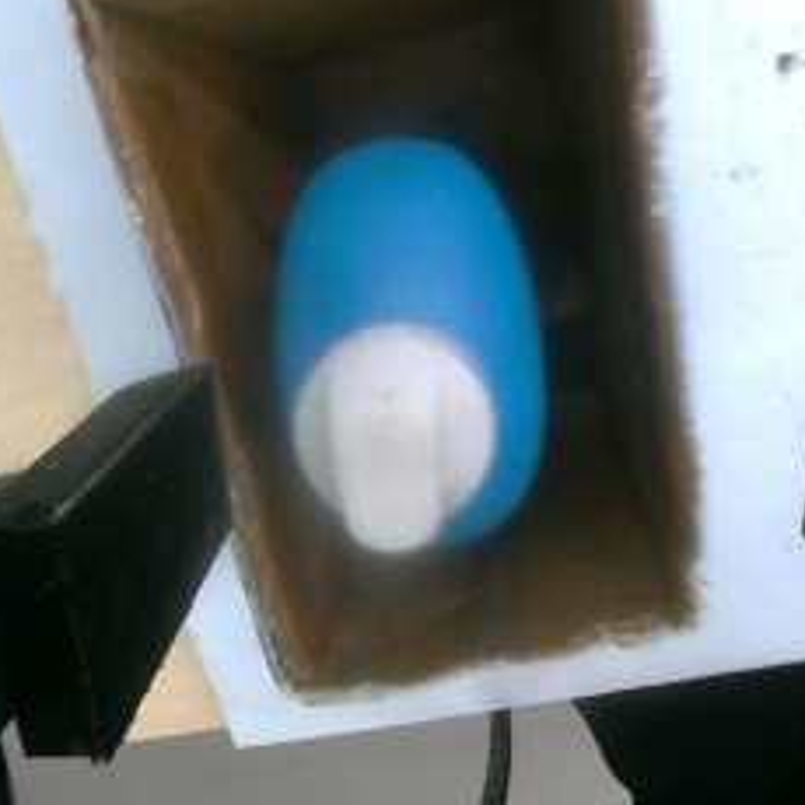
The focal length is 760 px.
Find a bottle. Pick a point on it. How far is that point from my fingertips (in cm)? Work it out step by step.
Where the fingertips would meet: pixel (506, 436), depth: about 11.4 cm
Bottle: pixel (407, 306), depth: about 13.1 cm
Forward = object depth - fingertip depth = 13.1 - 11.4 = 1.7 cm
Right of the fingertips: about -1.5 cm
Down from the fingertips: about -2.1 cm
Total distance = sqrt(forward^2 + right^2 + down^2) = sqrt(1.7^2 + (-1.5)^2 + (-2.1)^2) = 3.1 cm
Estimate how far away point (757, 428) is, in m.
0.316
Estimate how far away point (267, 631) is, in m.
0.173
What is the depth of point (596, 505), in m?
0.224
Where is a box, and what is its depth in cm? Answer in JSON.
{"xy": [208, 85], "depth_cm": 18.6}
